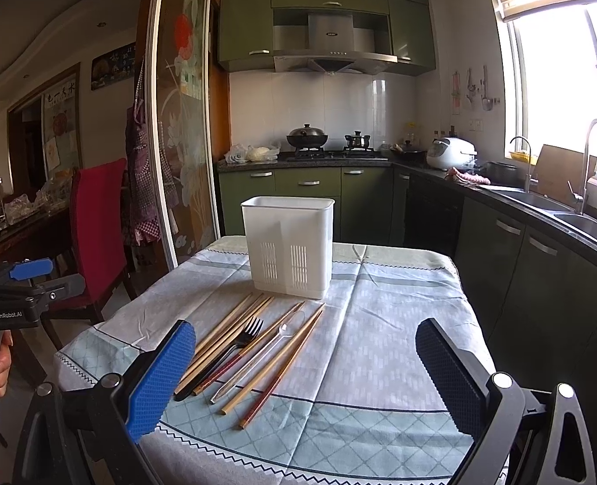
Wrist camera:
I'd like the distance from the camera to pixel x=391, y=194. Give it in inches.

75.0 inches

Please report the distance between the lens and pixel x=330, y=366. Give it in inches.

12.0 inches

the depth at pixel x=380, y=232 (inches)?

80.0 inches

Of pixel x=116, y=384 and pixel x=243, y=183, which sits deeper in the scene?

pixel x=243, y=183

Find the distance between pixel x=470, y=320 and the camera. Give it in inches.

13.8 inches

